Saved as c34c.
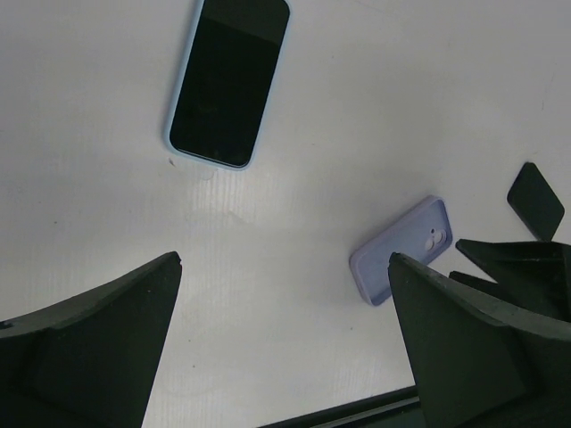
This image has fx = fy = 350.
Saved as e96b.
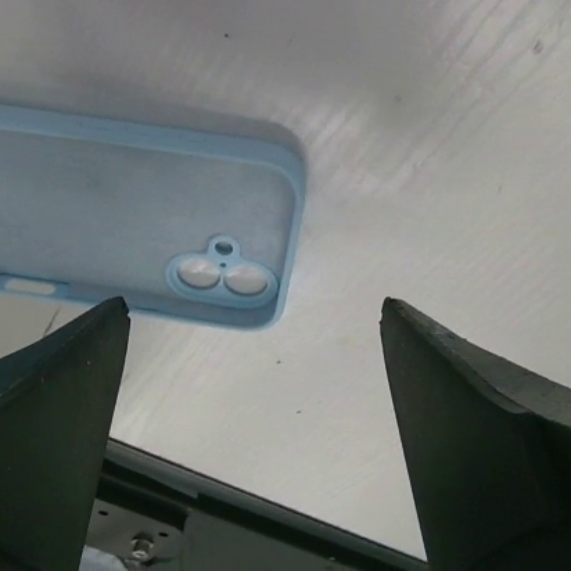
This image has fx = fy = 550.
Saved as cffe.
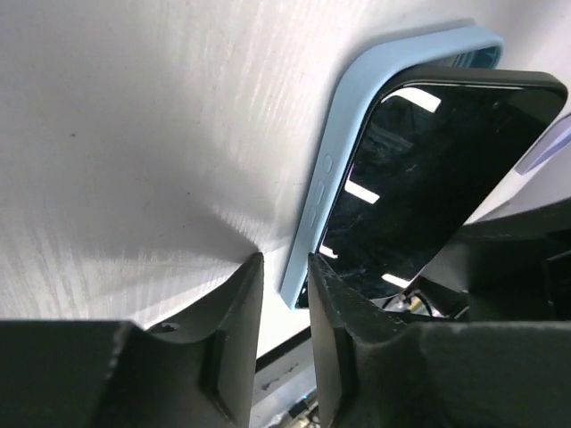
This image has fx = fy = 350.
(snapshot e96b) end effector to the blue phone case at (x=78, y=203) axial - 0.048 metres
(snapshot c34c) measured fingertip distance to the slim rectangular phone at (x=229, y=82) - 0.187 metres
